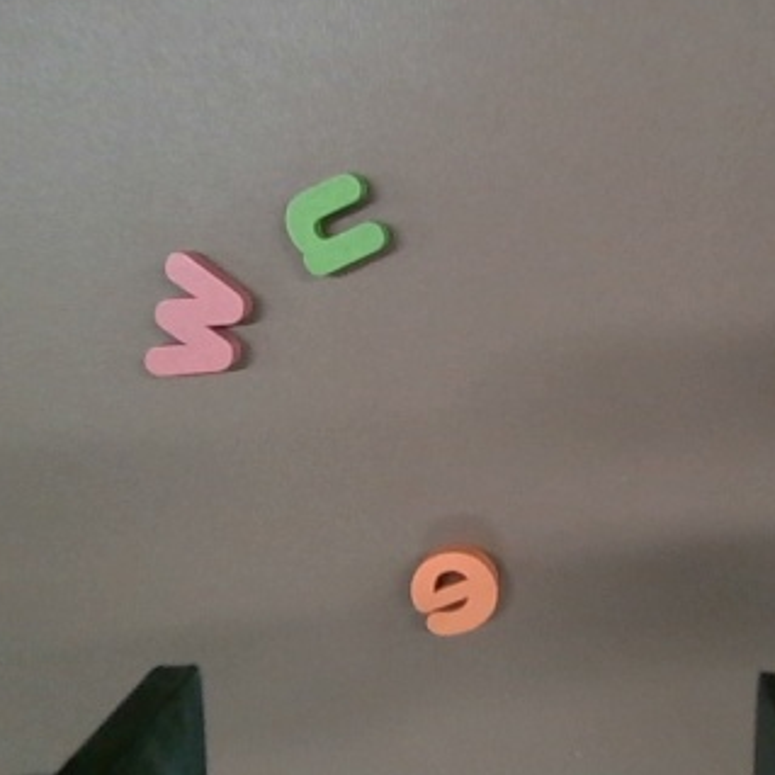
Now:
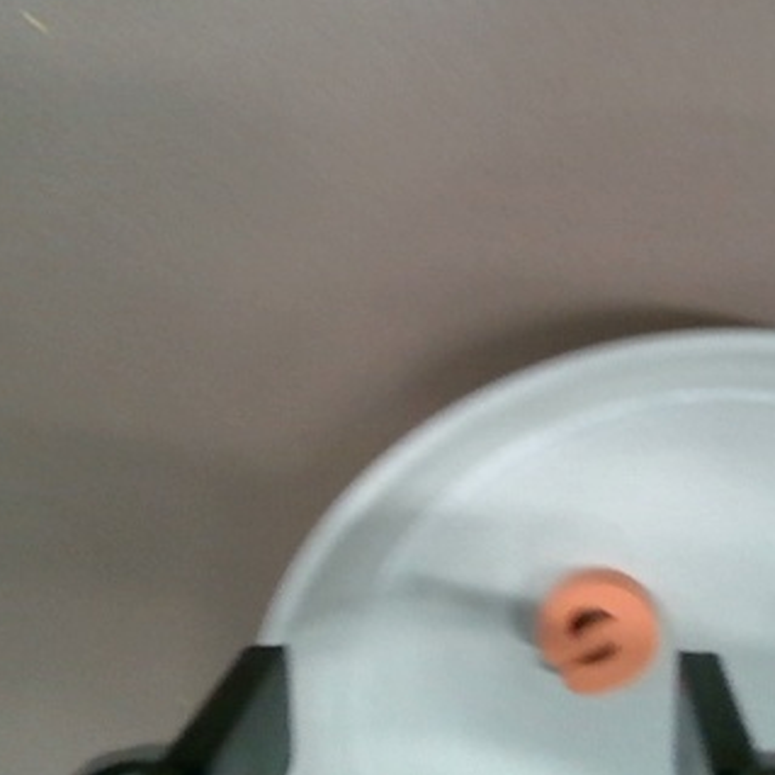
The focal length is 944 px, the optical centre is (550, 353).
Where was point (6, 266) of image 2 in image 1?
[624, 41]
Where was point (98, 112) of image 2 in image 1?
out of view
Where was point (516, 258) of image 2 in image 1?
out of view
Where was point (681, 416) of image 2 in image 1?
out of view
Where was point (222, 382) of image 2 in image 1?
out of view
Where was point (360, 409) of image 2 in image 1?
out of view
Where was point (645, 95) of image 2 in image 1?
out of view
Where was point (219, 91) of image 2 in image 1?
out of view
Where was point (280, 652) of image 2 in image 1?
on the gripper
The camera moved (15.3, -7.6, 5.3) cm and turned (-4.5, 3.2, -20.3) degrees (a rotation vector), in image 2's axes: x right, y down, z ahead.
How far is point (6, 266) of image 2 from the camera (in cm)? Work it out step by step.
Match in image 1: (624, 41)
Lens distortion: small
Without the rotation = (624, 41) rotated by (4.5, -3.2, 20.3) degrees = (693, -3)
Disparity in x = 693 - 6 = 687 px
Pixels from centre = 693 - 550 = 143 px
Depth = (focal length * move right - pixels from centre * move ahead) / disparity = (944 * 15.3 - 143 * 5.3) / 687 = (14443.2 - 757.9) / 687 = 13685.3 / 687 = 19.9 cm
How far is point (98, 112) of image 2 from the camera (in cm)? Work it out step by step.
Match in image 1: out of view, so can't triangulate
Depth by eye ~ 19.0 cm
